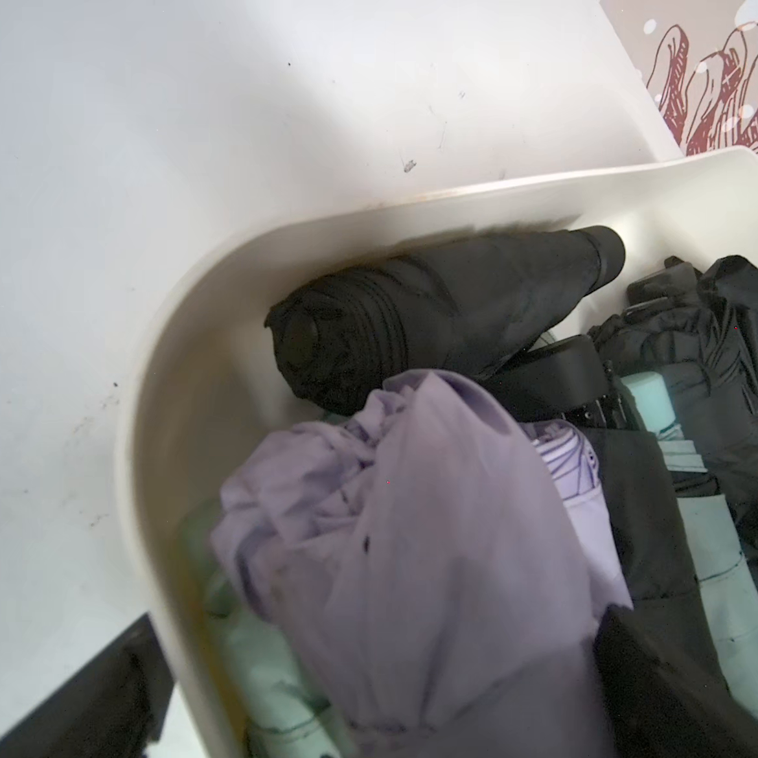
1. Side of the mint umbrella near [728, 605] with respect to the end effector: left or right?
right
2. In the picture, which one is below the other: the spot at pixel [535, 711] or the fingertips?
the spot at pixel [535, 711]
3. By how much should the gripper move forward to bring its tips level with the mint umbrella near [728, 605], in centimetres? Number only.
7.1
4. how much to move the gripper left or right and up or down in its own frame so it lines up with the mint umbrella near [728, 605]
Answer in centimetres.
right: 15.4 / down: 8.7
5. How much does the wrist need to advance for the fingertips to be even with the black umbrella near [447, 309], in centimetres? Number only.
6.0
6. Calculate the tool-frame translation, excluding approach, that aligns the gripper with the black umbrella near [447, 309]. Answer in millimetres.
right: 17 / up: 48
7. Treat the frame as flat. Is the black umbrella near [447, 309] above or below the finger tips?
above
